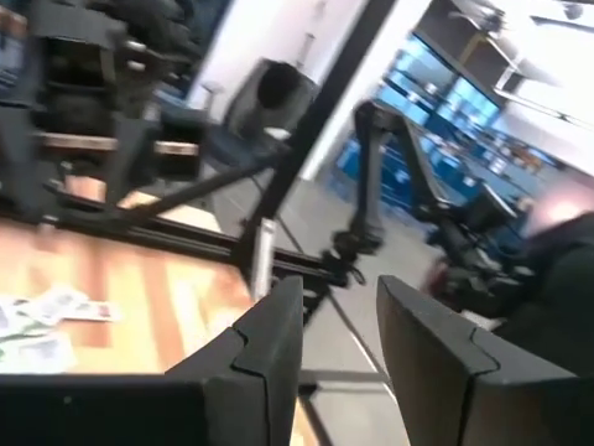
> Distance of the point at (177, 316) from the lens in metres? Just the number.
0.54
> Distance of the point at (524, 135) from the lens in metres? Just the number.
5.04
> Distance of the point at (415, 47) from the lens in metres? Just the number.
4.79
